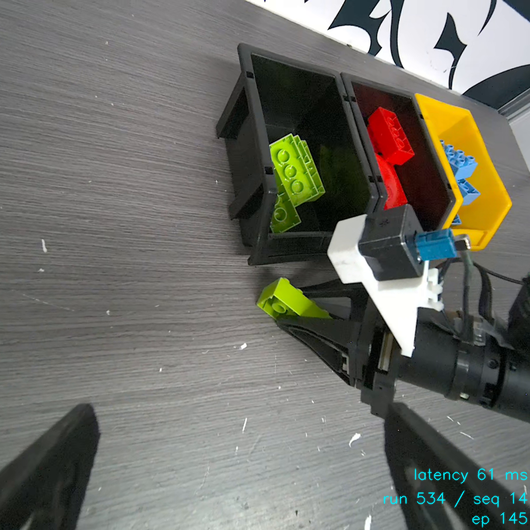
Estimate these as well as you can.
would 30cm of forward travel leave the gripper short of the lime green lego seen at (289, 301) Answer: no
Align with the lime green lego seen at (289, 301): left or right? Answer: The answer is right.
